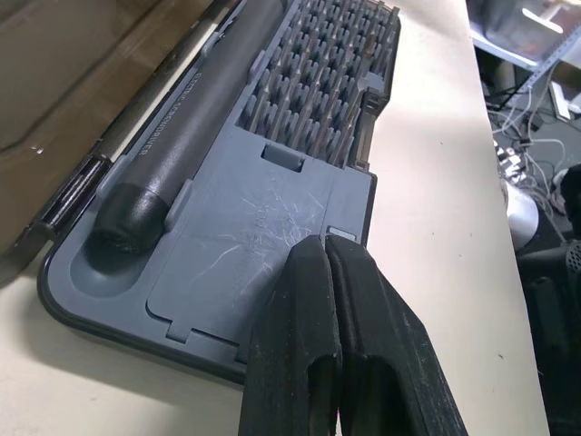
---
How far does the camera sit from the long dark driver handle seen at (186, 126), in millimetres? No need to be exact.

approx. 110 mm

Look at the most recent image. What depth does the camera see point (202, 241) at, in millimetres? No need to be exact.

approx. 99 mm

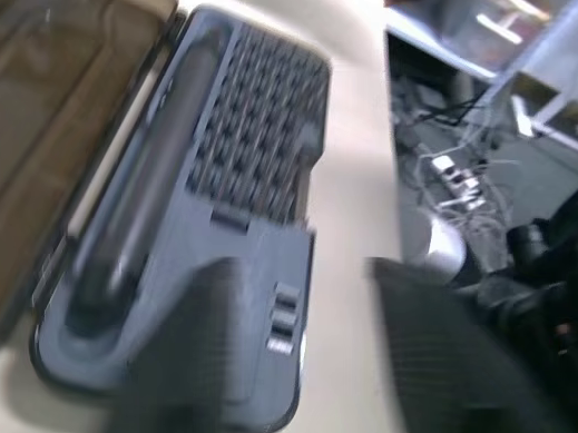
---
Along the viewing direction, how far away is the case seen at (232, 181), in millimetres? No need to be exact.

approx. 177 mm

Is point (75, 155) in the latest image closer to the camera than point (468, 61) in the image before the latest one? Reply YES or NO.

YES

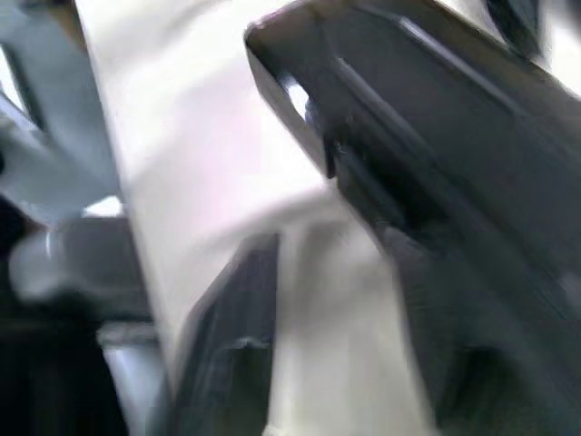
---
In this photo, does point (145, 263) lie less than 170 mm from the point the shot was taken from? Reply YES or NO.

YES

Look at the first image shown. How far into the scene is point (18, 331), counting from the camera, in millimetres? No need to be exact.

approx. 87 mm

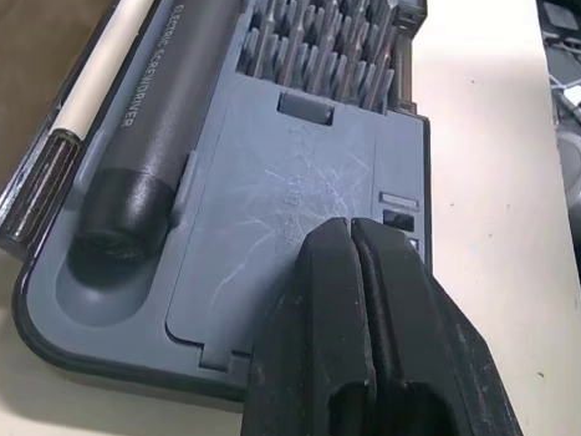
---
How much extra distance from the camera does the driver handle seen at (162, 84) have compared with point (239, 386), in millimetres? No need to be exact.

approx. 20 mm

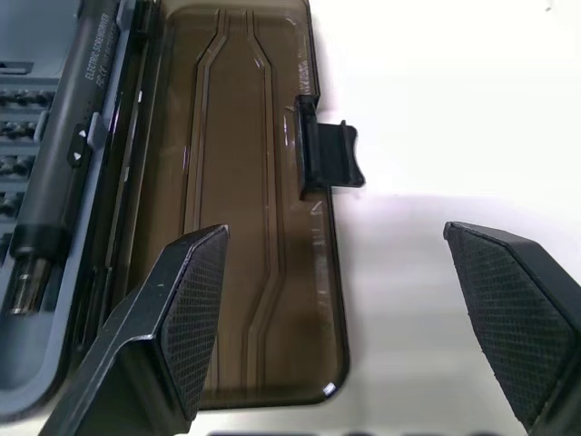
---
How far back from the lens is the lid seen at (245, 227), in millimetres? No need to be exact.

approx. 148 mm

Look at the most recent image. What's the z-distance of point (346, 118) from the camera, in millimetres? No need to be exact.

approx. 182 mm

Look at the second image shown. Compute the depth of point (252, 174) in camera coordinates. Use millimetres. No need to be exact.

approx. 184 mm

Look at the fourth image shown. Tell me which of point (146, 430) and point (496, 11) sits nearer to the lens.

point (146, 430)

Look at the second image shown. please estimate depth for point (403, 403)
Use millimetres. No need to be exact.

approx. 90 mm

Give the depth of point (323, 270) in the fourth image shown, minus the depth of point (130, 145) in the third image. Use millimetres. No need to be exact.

-84 mm

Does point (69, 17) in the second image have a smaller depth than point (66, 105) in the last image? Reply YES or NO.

NO

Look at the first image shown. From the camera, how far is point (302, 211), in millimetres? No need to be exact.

approx. 113 mm

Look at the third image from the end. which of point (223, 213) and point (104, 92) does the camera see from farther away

point (104, 92)

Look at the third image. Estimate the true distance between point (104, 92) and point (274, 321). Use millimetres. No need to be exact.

approx. 167 mm

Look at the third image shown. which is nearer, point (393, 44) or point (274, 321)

point (274, 321)

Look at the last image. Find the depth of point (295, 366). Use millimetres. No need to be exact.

approx. 125 mm

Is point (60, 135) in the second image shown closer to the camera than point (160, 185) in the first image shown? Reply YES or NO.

NO

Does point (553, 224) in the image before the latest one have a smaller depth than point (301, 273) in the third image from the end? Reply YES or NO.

NO

